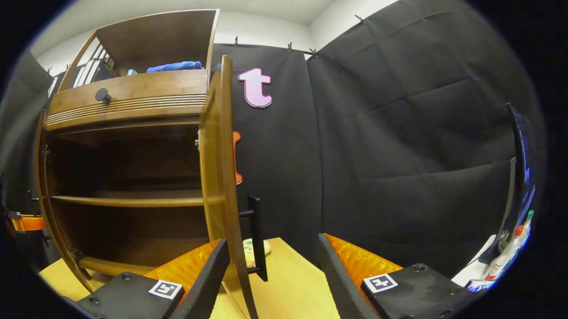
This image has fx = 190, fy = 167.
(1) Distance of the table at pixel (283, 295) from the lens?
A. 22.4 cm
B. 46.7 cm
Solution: B
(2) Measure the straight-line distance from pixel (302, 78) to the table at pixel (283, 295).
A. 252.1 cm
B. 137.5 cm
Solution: B
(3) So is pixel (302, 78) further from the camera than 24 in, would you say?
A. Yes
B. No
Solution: A
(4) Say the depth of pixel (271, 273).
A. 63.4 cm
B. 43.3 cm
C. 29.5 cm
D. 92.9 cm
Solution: A
